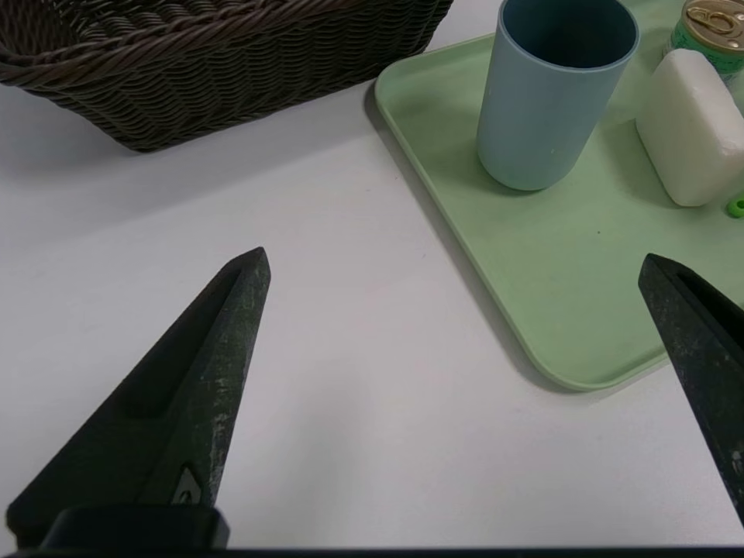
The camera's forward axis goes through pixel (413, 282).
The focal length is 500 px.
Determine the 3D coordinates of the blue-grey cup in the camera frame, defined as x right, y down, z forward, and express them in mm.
(89, -140, 286)
